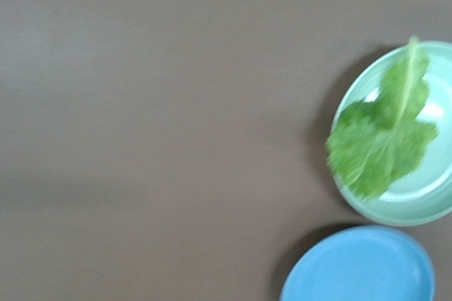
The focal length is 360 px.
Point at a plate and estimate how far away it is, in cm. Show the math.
Position in the image: (365, 276)
Endpoints: (281, 298), (433, 287)
Span in the image = √((433 - 281)² + (298 - 287)²) = 152 px
Actual span ≈ 19.9 cm
Depth = focal length × actual span / span in the image = 360 × 19.9 / 152 = 47.1 cm
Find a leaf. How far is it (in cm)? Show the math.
Position in the image: (377, 140)
Endpoints: (341, 180), (428, 88)
Span in the image = √((428 - 341)² + (180 - 88)²) = 127 px
Actual span ≈ 13.6 cm
Depth = focal length × actual span / span in the image = 360 × 13.6 / 127 = 38.6 cm
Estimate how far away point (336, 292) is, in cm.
46.7
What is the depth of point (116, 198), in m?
0.407
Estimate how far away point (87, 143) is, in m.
0.385
